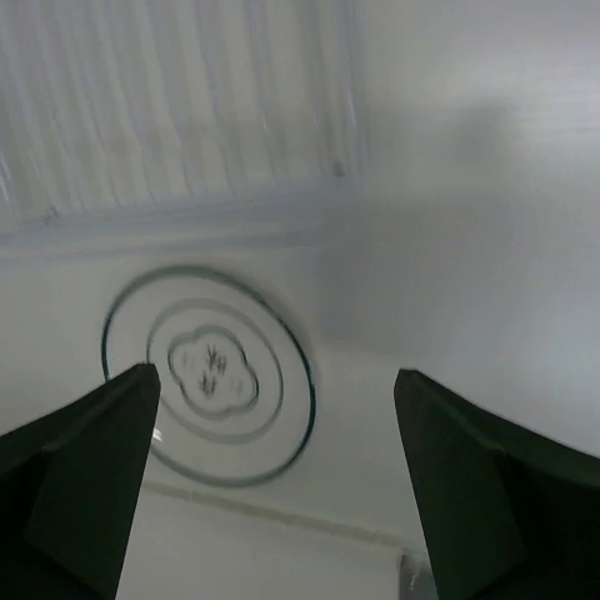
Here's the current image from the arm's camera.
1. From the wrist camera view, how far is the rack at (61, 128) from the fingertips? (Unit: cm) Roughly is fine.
31 centimeters
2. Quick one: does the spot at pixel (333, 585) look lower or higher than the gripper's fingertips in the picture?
lower
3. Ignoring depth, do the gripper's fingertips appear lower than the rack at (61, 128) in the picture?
yes
